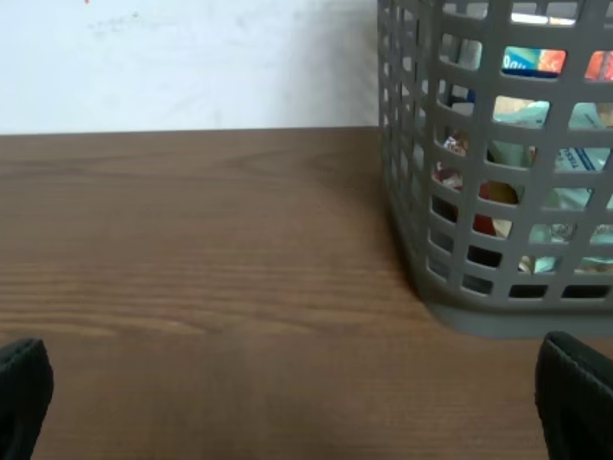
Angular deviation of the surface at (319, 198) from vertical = 90 degrees
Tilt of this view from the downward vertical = 55 degrees
